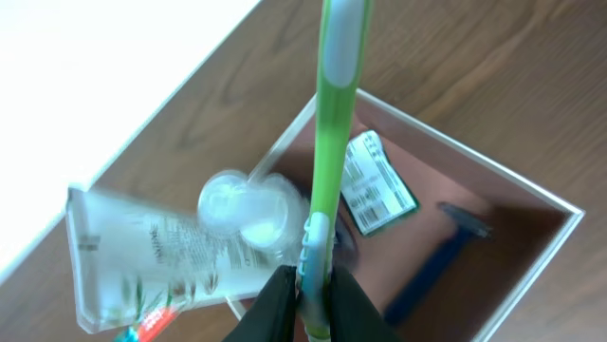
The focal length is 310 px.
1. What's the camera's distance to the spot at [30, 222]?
20.1 in.
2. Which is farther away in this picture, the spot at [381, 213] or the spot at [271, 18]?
The spot at [271, 18].
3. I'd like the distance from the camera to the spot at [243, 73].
17.3 in.
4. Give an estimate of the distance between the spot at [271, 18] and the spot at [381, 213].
13.4 in.
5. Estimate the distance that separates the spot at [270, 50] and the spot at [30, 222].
19.3 in.
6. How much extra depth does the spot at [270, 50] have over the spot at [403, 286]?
6.5 in.
